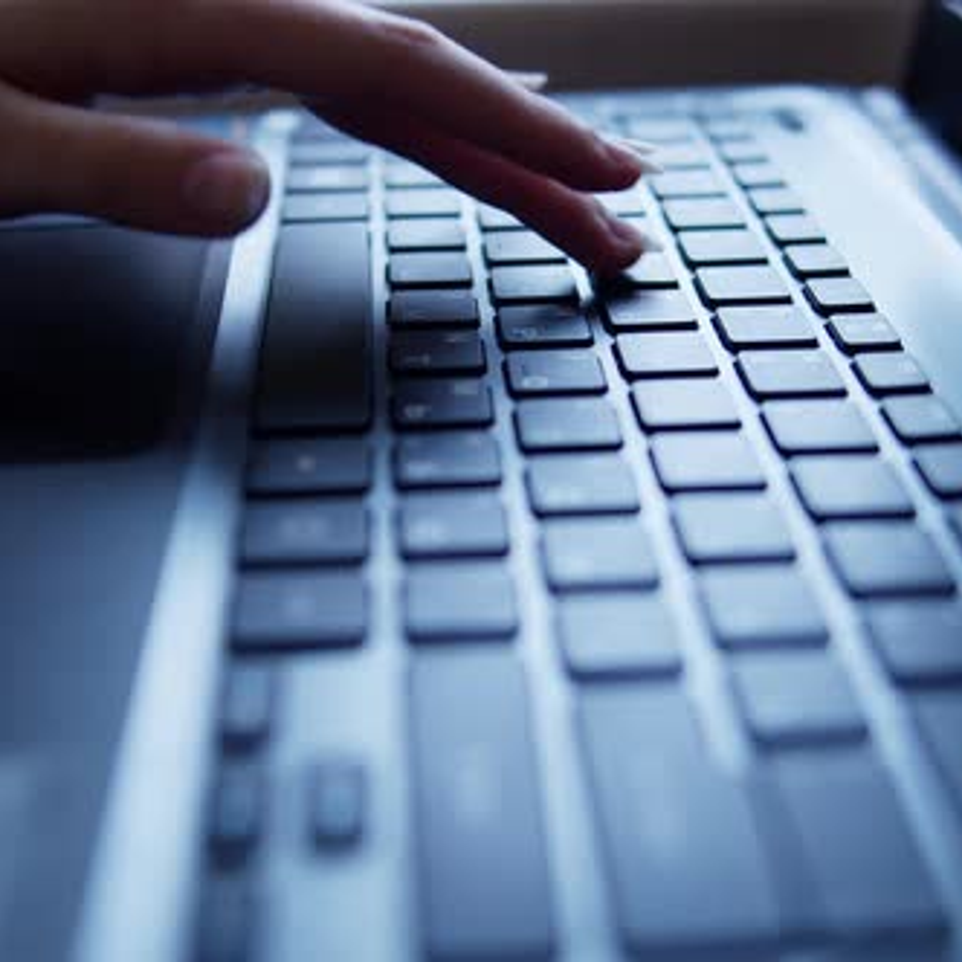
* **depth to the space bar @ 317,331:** 22.1 centimeters
